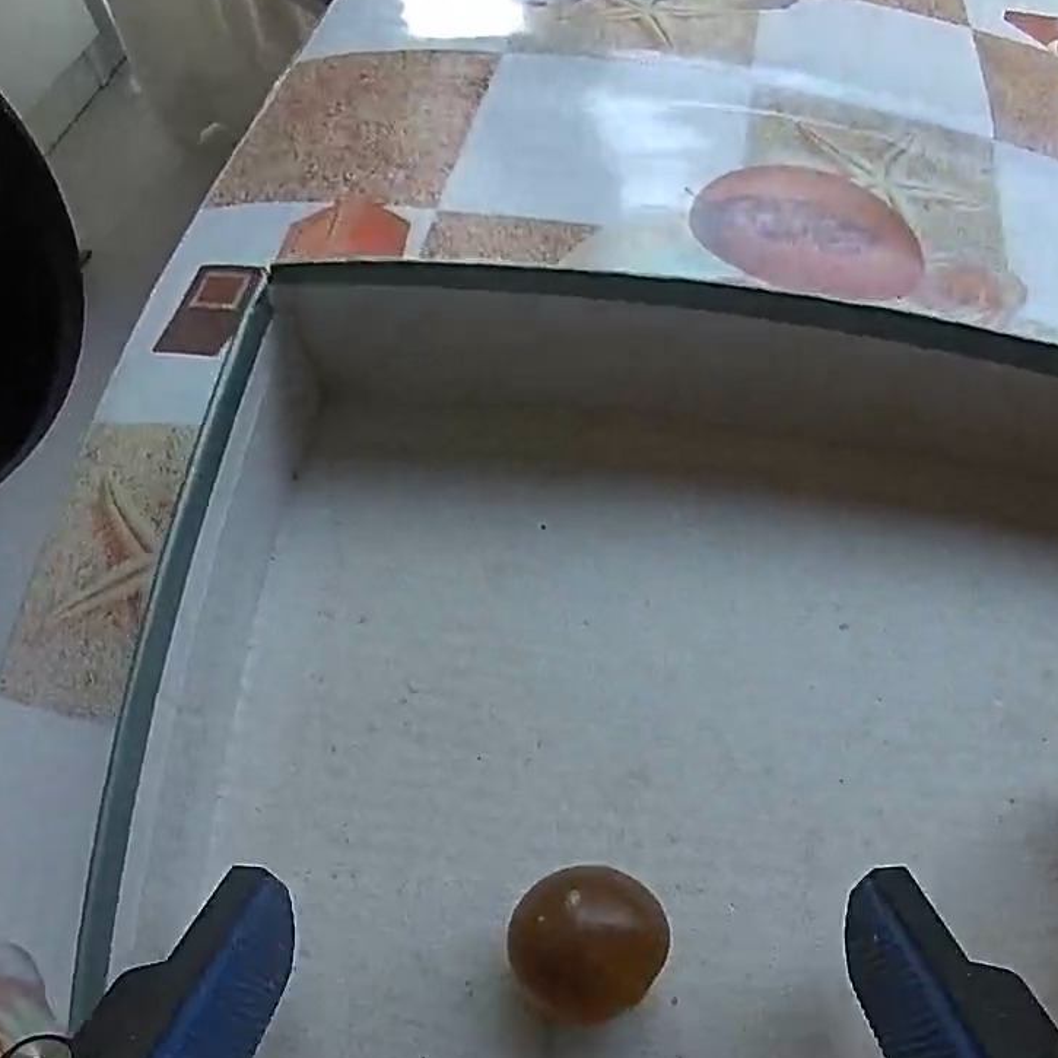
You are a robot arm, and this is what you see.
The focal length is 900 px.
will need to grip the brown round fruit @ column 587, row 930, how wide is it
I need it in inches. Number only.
0.9
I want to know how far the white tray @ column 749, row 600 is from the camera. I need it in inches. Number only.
6.0
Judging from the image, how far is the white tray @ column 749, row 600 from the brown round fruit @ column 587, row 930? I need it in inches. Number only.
2.5
